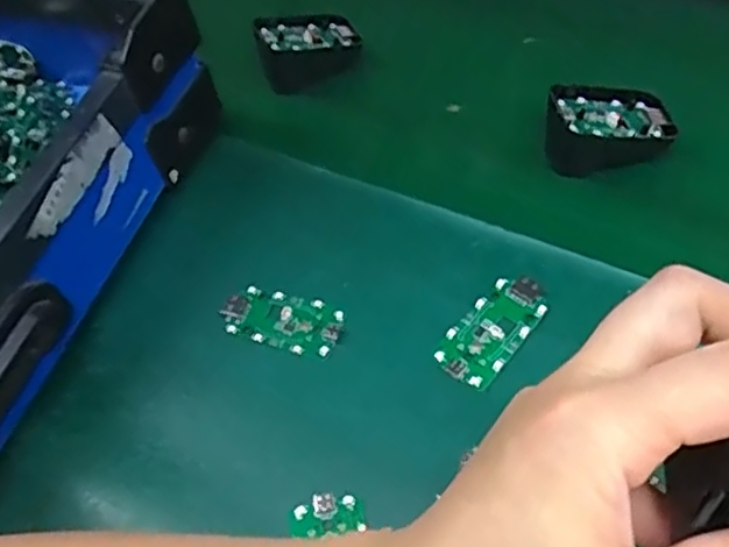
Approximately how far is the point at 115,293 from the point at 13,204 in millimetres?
91

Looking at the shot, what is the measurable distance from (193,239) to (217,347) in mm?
75

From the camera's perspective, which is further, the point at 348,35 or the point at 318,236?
the point at 348,35

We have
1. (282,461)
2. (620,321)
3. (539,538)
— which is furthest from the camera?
(282,461)

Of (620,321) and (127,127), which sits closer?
(620,321)

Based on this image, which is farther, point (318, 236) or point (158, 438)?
point (318, 236)

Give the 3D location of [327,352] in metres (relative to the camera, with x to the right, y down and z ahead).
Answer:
(-0.018, 0.039, 0.360)

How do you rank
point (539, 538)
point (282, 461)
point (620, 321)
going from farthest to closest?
point (282, 461) > point (620, 321) > point (539, 538)

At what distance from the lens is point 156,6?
37.6 centimetres

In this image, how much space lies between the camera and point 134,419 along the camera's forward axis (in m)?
0.35

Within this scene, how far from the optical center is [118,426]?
1.144 ft

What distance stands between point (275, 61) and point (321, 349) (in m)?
0.22

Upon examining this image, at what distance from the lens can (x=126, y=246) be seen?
1.323 feet

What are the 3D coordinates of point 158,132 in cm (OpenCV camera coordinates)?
(-11.5, -7.9, 40.4)

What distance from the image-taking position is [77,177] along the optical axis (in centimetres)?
34.9

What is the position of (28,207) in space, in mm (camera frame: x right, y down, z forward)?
(-148, -29, 319)

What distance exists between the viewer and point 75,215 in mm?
354

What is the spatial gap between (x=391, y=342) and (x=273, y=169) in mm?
139

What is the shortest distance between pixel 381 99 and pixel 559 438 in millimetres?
1315

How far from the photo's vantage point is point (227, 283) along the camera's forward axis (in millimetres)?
396

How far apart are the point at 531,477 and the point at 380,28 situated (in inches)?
50.46

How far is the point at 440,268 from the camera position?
379 millimetres

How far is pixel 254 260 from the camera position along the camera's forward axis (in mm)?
407
